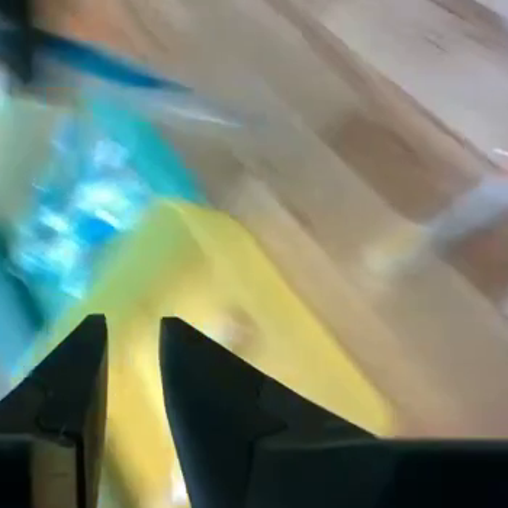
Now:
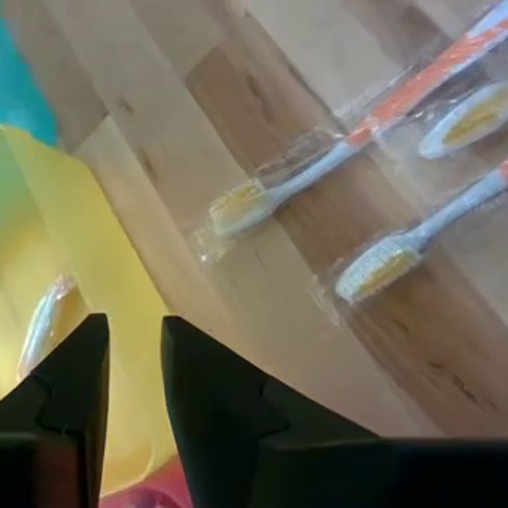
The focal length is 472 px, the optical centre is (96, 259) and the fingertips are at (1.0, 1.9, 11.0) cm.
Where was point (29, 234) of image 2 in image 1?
[186, 282]
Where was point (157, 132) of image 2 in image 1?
[304, 186]
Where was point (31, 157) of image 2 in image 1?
[201, 225]
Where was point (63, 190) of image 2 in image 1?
[229, 248]
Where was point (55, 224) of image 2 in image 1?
[223, 273]
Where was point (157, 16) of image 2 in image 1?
[290, 88]
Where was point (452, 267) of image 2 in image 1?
out of view
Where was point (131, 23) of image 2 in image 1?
[264, 96]
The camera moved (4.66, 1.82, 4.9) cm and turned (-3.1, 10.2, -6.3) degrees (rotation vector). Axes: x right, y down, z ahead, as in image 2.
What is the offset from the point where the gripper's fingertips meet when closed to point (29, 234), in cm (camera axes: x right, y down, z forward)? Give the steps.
Match in image 1: (186, 282)
Lens distortion: small
Corrected for the turn = (186, 282) rotated by (3.1, -10.2, 6.3) degrees = (99, 261)
Disparity in x = 99 − 29 = 70 px
Pixels from centre = 99 − 96 = 3 px
Depth = (focal length × move right − pixels from centre × move ahead) / disparity = (472 × 4.66 − 3 × 4.9) / 70 = (2199.52 − 14.7) / 70 = 2184.82 / 70 = 31.2 cm
Right of the camera = (x − centre x) × depth / focal length = (29 − 96) × 31.2 / 472 = -4.4 cm
Down from the camera = (y − centre y) × depth / focal length = (234 − 259) × 31.2 / 472 = -1.7 cm
From the fingertips = (right, down, depth) − fingertips = (-4.4, -1.7, 31.2) − (1.0, 1.9, 11.0) = (-5.4, -3.6, 20.2) cm
If I closed now, would that point be between the fingertips? no
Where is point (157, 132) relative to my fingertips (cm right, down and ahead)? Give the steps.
Match in image 1: (304, 186)
Lens distortion: small
Corrected for the turn = (304, 186) rotated by (3.1, -10.2, 6.3) degrees = (219, 183)
Disparity in x = 219 − 157 = 62 px
Pixels from centre = 219 − 96 = 123 px
Depth = (focal length × move right − pixels from centre × move ahead) / disparity = (472 × 4.66 − 123 × 4.9) / 62 = (2199.52 − 602.7) / 62 = 1596.82 / 62 = 25.8 cm
Right of the camera = (x − centre x) × depth / focal length = (157 − 96) × 25.8 / 472 = 3.3 cm
Down from the camera = (y − centre y) × depth / focal length = (132 − 259) × 25.8 / 472 = -6.9 cm
From the fingertips = (right, down, depth) − fingertips = (3.3, -6.9, 25.8) − (1.0, 1.9, 11.0) = (2.3, -8.8, 14.8) cm
If I closed now, would that point be between the fingertips? no
